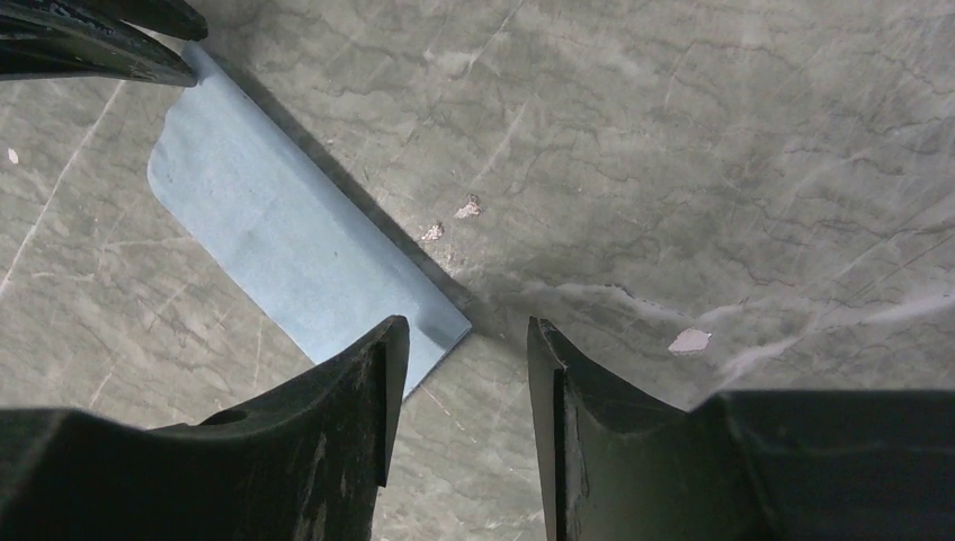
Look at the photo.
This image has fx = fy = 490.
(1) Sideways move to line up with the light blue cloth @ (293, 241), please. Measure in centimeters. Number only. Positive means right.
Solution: -6.6
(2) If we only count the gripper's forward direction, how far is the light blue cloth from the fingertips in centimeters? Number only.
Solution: 4.2
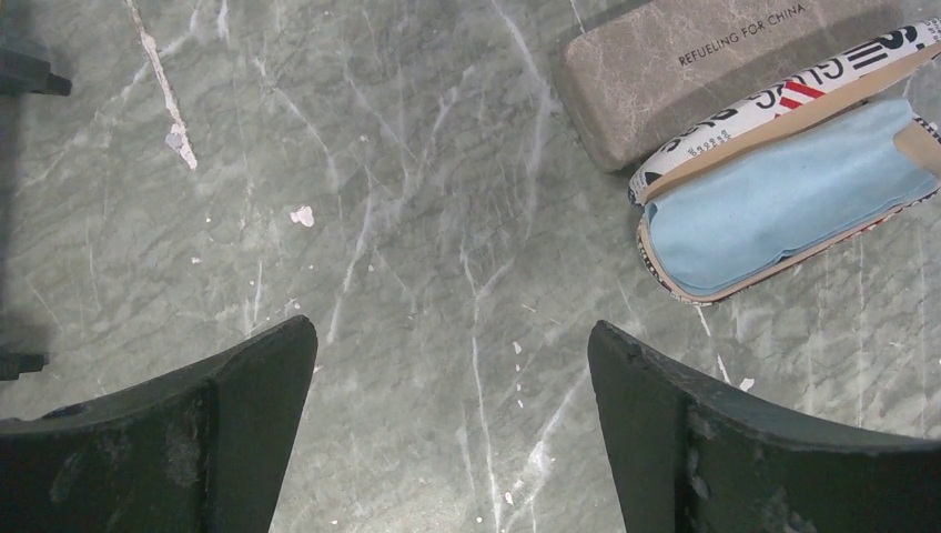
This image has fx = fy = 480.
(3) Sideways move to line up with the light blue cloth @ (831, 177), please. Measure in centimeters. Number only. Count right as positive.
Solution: 19.3
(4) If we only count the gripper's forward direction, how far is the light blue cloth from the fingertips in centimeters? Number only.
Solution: 11.3
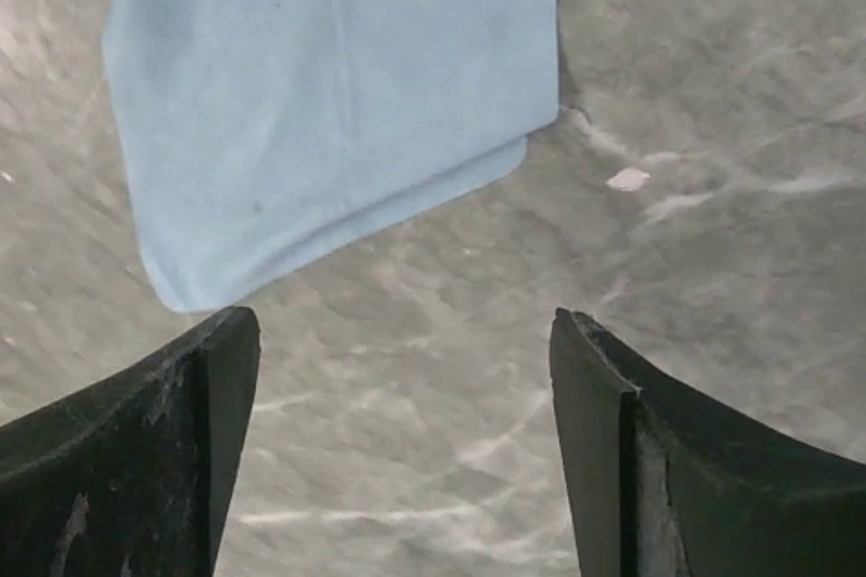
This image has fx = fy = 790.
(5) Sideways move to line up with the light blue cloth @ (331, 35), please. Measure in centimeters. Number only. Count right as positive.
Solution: -2.5
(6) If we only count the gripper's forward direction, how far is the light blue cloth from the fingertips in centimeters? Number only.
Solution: 11.3
